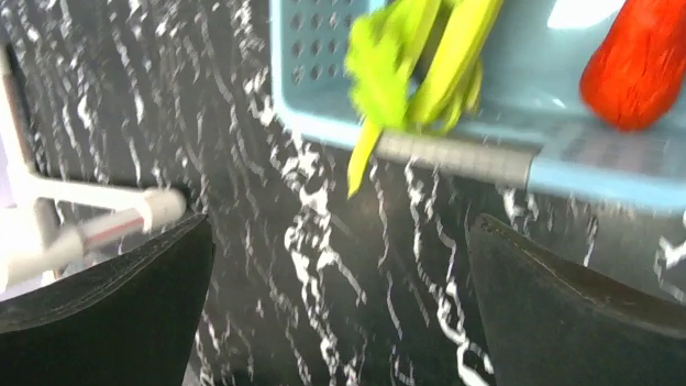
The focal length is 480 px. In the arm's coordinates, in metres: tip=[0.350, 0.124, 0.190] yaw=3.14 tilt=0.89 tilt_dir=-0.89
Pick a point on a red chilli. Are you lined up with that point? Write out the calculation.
Red chilli: at (665, 13)
Going straight down, the gripper lands at: (454, 169)
Gap right in the picture ≈ 0.070 m
Gap up in the picture ≈ 0.066 m
Picture right, in the arm's axes = (cos(yaw), sin(yaw)) = (cos(3.14), sin(3.14)) = (-1.000, 0.002)
Picture up, in the arm's axes = (-sin(yaw), cos(yaw)) = (-0.002, -1.000)
Move = gap right · picture right + gap up · picture up = 0.070 · (-1.000, 0.002) + 0.066 · (-0.002, -1.000) = (-0.070, -0.066) m
Goal = tip + move = (0.350, 0.124) + (-0.070, -0.066) = (0.280, 0.058) m
Distance to move = √((-0.070)² + (-0.066)²) = 0.096 m
Lined up (within 0.02 m)? 0.096 ≥ 0.02, so no
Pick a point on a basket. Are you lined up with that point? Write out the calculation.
Basket: at (561, 174)
Going straight down, the gripper lands at: (454, 169)
Gap right in the picture ≈ 0.045 m
Gap up in the picture ≈ 0.004 m
Picture right, in the arm's axes = (cos(yaw), sin(yaw)) = (cos(3.14), sin(3.14)) = (-1.000, 0.002)
Picture up, in the arm's axes = (-sin(yaw), cos(yaw)) = (-0.002, -1.000)
Move = gap right · picture right + gap up · picture up = 0.045 · (-1.000, 0.002) + 0.004 · (-0.002, -1.000) = (-0.045, -0.004) m
Goal = tip + move = (0.350, 0.124) + (-0.045, -0.004) = (0.305, 0.120) m
Distance to move = √((-0.045)² + (-0.004)²) = 0.045 m
Lined up (within 0.02 m)? 0.045 ≥ 0.02, so no
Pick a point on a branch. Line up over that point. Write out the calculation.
Branch: at (465, 13)
Going straight down, the gripper lands at: (454, 169)
Gap right in the picture ≈ 0.002 m
Gap up in the picture ≈ 0.067 m
Picture right, in the arm's axes = (cos(yaw), sin(yaw)) = (cos(3.14), sin(3.14)) = (-1.000, 0.002)
Picture up, in the arm's axes = (-sin(yaw), cos(yaw)) = (-0.002, -1.000)
Move = gap right · picture right + gap up · picture up = 0.002 · (-1.000, 0.002) + 0.067 · (-0.002, -1.000) = (-0.002, -0.067) m
Goal = tip + move = (0.350, 0.124) + (-0.002, -0.067) = (0.348, 0.057) m
Distance to move = √((-0.002)² + (-0.067)²) = 0.067 m
Lined up before moving (within 0.02 m)? 0.067 ≥ 0.02, so no
